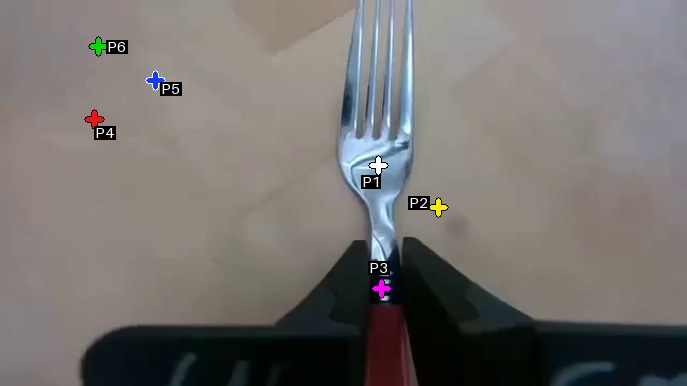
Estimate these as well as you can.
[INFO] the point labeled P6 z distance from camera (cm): 12
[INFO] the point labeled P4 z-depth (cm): 11
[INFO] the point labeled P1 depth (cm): 12
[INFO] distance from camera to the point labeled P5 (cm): 12
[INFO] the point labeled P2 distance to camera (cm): 12
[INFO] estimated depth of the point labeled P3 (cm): 10
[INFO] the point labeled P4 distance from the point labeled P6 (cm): 3
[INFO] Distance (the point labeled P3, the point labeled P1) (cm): 4
